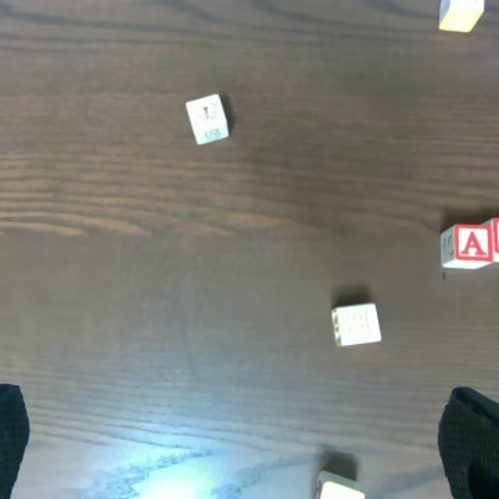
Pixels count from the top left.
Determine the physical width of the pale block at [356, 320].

Looks like 3.3 centimeters.

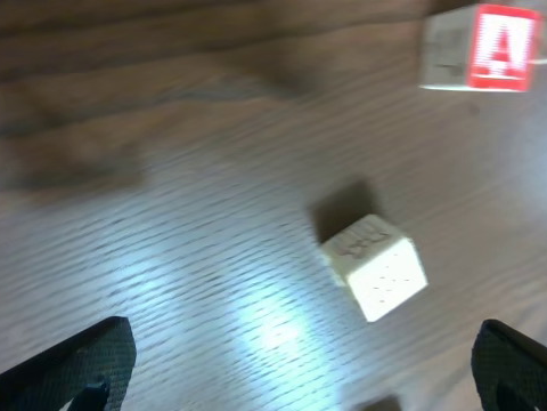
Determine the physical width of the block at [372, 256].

Looks like 3.3 centimeters.

